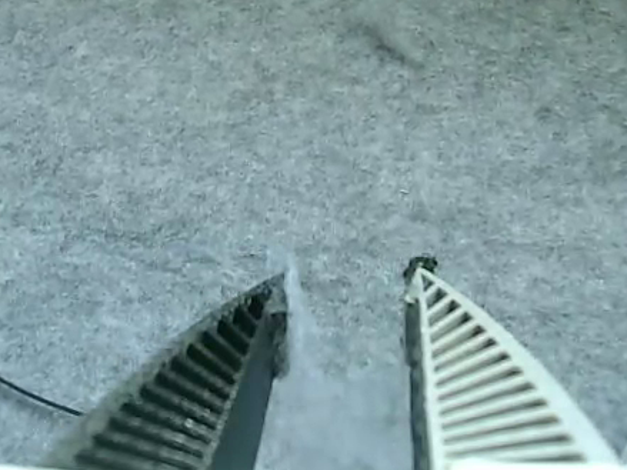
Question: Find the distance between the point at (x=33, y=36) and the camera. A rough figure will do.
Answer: 27 cm

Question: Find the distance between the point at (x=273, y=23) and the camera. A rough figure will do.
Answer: 26 cm

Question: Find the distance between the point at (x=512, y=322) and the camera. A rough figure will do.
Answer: 20 cm

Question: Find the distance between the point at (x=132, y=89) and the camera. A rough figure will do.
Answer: 25 cm

